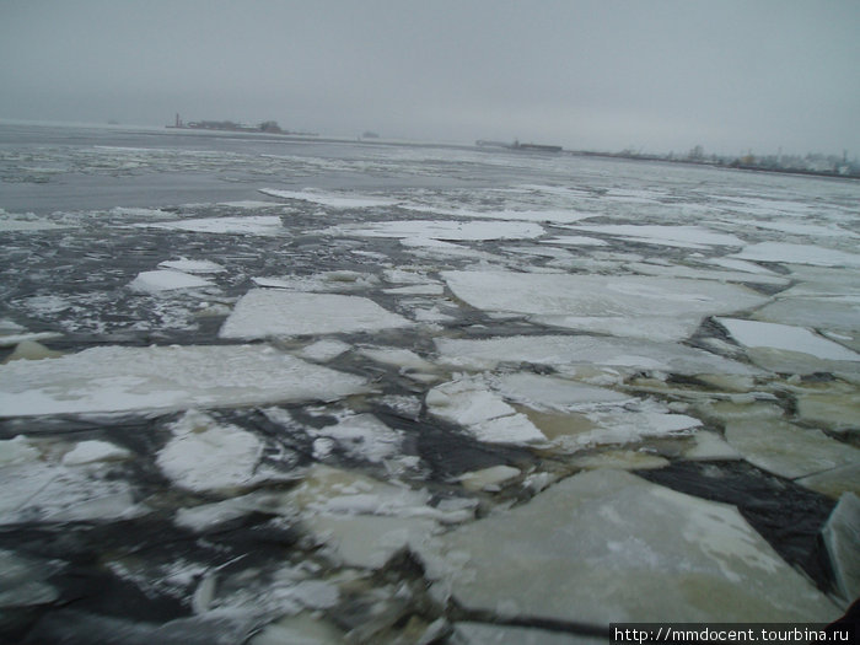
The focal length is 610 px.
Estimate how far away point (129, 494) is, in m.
5.082
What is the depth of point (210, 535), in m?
4.740
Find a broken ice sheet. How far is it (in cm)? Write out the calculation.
Location: (621, 558)
Endpoints: (422, 547), (838, 609)
Size in pixels = sqrt((838 - 422)^2 + (609 - 547)^2) = 421 px
Actual size: about 320.0 cm
Depth = focal length * actual size / size in pixels = 610 * 320.0 / 421 = 463.7 cm
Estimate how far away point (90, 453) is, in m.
5.514
